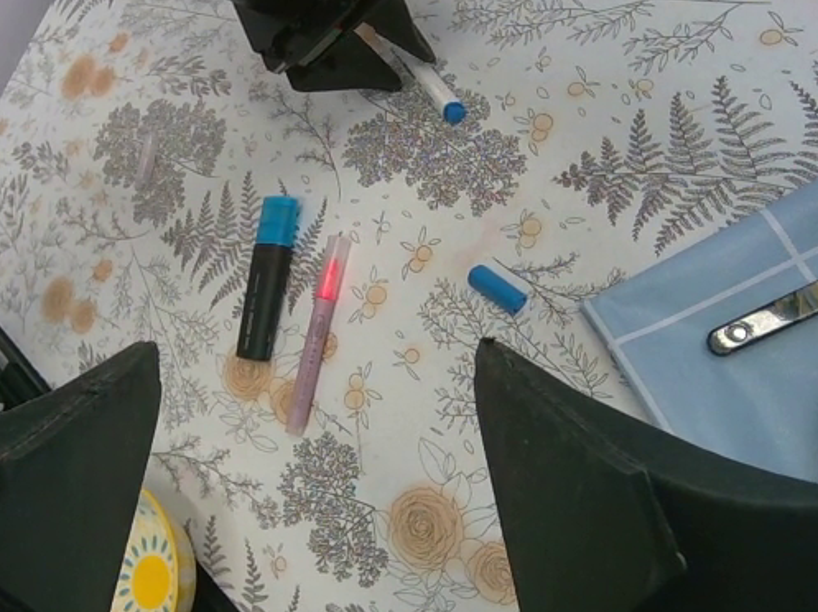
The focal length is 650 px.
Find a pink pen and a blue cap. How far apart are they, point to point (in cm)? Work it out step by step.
Pink pen: at (339, 245), depth ≈ 38.4 cm
Blue cap: at (277, 229), depth ≈ 40.9 cm
Difference across the image ≈ 4.0 cm
Depth difference = 40.9 − 38.4 = 2.5 cm
Total distance = √(difference across the image² + depth difference²) = √(4.0² + 2.5²) = 4.7 cm
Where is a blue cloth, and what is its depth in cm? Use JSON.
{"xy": [762, 405], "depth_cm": 26.2}
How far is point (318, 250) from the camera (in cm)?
40.7
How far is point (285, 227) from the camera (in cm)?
40.9
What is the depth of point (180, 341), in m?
0.45
